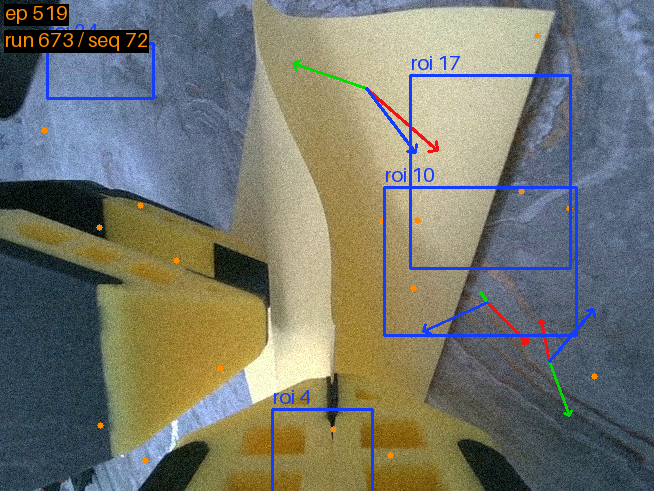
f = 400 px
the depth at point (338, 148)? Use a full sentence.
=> Measured from the camera, point (338, 148) is 10.6 centimetres away.
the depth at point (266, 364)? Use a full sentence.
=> Seen from the camera, point (266, 364) lies at a depth of 13.6 centimetres.
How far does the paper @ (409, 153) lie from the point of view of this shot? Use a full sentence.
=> From the lens, the paper @ (409, 153) is about 9.2 centimetres away.
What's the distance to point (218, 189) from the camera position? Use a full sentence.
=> The camera's distance to point (218, 189) comes out to 16.0 centimetres.
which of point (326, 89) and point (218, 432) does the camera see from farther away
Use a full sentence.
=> Between point (326, 89) and point (218, 432), the more distant from the lens is point (326, 89).
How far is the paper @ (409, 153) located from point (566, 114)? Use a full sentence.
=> The paper @ (409, 153) and point (566, 114) sit about 3.2 centimetres from each other.
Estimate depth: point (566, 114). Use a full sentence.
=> From the viewpoint of this photo, point (566, 114) is 7.1 centimetres away.
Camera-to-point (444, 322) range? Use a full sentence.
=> From the lens, point (444, 322) is about 9.0 centimetres away.
